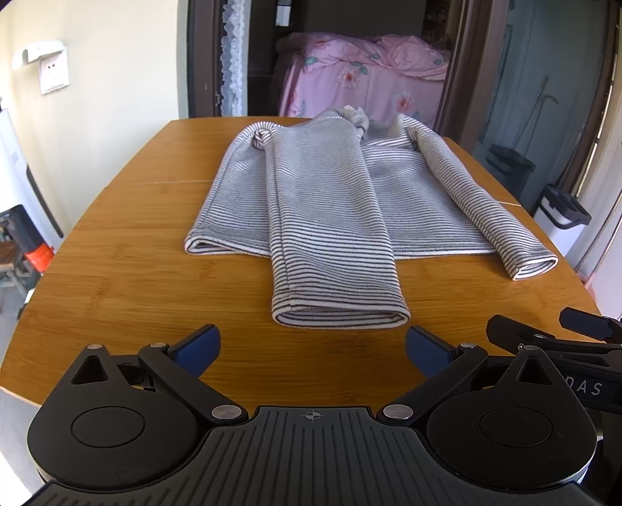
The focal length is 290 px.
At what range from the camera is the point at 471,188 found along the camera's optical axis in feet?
1.01

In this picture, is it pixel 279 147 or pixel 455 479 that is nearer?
pixel 455 479

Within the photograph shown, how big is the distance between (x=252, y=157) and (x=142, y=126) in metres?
0.43

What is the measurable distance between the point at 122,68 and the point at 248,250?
598 mm

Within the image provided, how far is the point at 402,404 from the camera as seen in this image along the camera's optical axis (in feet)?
0.21

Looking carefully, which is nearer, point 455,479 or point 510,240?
point 455,479

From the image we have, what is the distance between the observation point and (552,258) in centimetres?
25.4

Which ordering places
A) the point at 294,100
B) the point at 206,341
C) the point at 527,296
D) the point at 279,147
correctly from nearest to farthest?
the point at 206,341
the point at 527,296
the point at 279,147
the point at 294,100

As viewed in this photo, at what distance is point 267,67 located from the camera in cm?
306.8

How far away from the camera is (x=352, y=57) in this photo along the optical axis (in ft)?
3.51

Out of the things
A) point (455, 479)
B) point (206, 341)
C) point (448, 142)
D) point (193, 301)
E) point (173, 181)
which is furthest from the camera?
point (448, 142)

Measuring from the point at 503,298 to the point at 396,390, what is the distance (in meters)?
0.16

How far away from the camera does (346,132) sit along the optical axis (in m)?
0.37

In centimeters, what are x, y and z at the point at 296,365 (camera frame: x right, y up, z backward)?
(-0.9, -6.4, -16.5)

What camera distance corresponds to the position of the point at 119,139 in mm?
557

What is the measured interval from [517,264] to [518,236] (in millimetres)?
36

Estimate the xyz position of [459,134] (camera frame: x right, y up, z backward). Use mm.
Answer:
(474, 393, -787)

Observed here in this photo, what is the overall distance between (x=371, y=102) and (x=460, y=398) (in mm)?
1424

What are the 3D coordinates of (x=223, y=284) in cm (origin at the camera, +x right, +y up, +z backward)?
(-6.3, -1.9, -20.1)

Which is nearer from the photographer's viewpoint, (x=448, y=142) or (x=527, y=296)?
(x=527, y=296)

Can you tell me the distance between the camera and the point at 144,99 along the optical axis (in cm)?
50.8

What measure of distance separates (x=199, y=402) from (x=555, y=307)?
34.7cm

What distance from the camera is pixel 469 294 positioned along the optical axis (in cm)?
23.6
